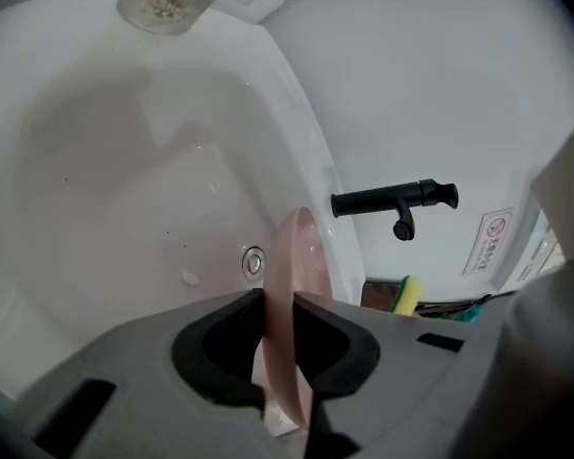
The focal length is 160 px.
Can you tell how far point (378,145) is from the camera (centimeters)?
27.1 centimetres.

How far off is point (379,156) from whoever took this picture (centimeters)?
28.5 centimetres.

Estimate the distance that separates point (176,119) and point (286,124). In centimeters, please.
13.9 centimetres.

Camera-wise, point (286,124) or point (176,119), which is closer?
Point (176,119).

Point (167,217) — depth (centimeters)?
15.5 centimetres.

What's the camera depth reading for point (162,221) (centimeters)?
15.0 centimetres.

distance from camera to point (281,217) (centimeters)?
27.6 centimetres.

If I drew a straight line from point (379,156) to point (167,217), how long would it be (centimeters)?
38.2 centimetres.

